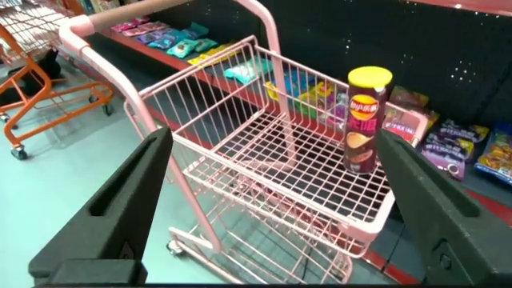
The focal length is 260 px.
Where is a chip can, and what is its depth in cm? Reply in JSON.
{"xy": [364, 120], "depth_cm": 45.5}
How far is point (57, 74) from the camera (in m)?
1.991
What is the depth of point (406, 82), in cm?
86.0
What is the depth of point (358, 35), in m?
0.873
